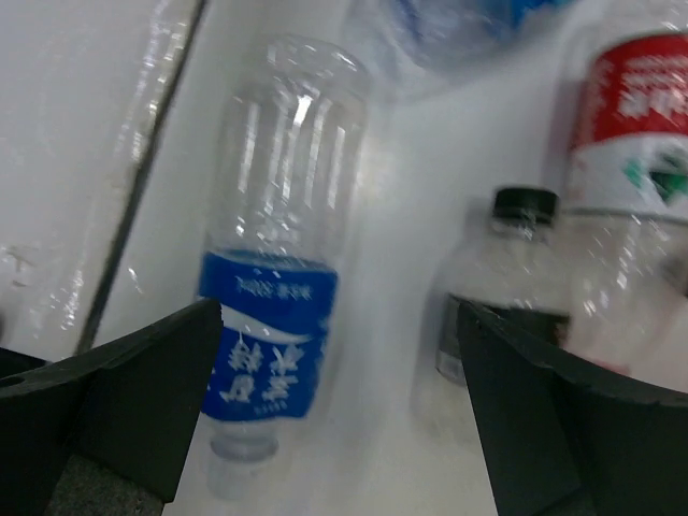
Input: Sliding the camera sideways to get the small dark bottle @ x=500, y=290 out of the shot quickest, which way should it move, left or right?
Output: Left.
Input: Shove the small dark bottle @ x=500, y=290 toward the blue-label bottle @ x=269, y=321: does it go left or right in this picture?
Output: Left.
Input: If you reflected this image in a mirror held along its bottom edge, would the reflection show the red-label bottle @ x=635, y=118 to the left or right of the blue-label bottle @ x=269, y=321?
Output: Right.
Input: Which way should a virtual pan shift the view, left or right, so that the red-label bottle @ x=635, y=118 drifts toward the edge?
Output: Left.
